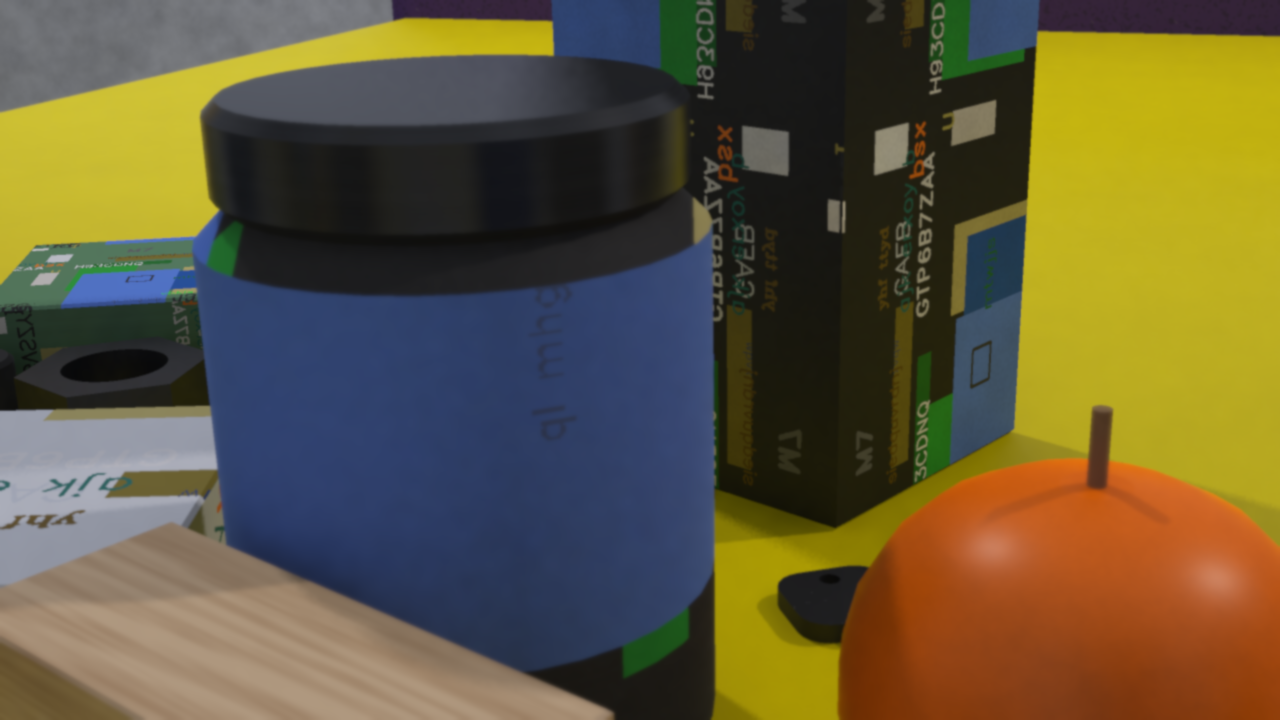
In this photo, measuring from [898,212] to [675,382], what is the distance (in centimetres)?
11.6

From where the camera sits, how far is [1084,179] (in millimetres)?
631

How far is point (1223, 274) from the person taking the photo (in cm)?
49.4

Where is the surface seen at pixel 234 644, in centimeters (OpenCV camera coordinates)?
(-4.7, 3.3, 18.2)

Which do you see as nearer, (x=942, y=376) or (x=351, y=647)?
(x=351, y=647)

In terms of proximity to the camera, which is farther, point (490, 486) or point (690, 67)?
point (690, 67)

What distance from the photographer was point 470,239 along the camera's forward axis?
0.193 metres

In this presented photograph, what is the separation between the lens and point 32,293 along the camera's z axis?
1.307 ft

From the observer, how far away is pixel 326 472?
0.659 ft

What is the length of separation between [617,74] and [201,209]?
42.4cm

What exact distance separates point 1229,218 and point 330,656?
46.6 centimetres

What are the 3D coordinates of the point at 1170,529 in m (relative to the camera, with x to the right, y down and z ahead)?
(0.063, 0.020, 0.185)

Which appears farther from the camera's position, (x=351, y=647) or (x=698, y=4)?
(x=698, y=4)

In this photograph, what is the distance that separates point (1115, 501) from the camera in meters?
0.190

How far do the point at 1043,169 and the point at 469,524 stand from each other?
0.499m

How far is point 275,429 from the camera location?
0.203 m

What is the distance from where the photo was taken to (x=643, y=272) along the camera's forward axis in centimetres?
20.2
